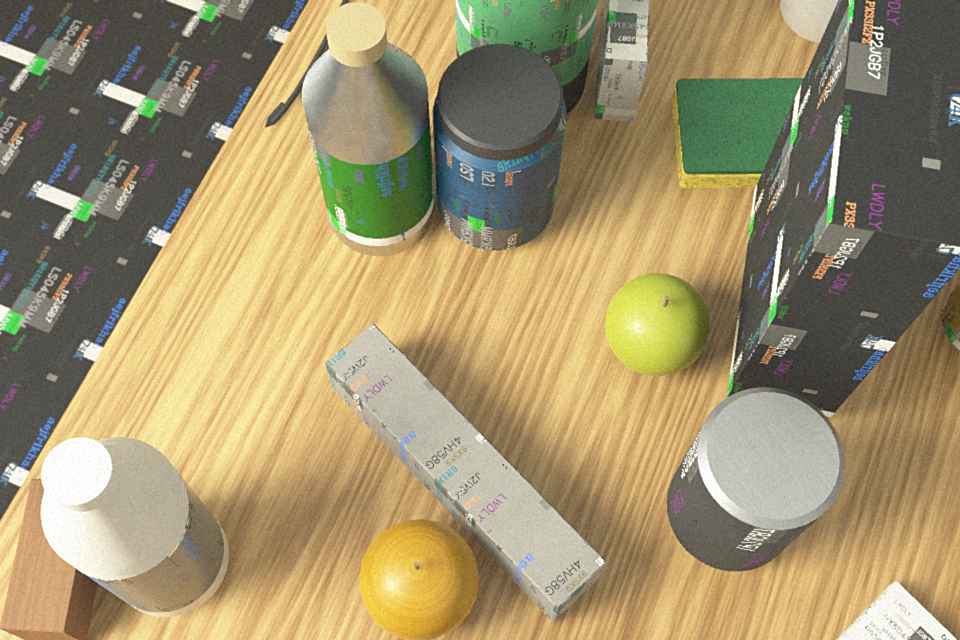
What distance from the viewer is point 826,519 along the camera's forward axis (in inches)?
27.28

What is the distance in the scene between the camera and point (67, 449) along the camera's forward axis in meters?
0.52

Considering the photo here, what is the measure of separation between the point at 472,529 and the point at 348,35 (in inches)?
10.90

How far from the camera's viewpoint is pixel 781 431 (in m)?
0.60

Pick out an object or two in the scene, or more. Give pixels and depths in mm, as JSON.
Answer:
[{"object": "bottle", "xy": [132, 524], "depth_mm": 544}]

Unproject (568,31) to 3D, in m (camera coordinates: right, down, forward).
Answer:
(0.053, -0.172, 0.710)

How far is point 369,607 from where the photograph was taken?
24.90 inches

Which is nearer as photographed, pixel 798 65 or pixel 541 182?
pixel 541 182

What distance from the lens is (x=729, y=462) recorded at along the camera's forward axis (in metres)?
0.59

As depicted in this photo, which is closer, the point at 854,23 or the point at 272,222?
the point at 854,23

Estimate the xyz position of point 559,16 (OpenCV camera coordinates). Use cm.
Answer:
(4.6, -17.6, 69.1)

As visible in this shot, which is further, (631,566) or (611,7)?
(611,7)

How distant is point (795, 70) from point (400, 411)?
0.37 m

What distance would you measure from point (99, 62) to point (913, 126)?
4.936 ft

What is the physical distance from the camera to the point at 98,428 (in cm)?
71.1

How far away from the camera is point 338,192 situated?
694mm

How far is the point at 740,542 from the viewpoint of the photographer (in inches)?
24.23

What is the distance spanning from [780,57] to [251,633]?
0.51 m
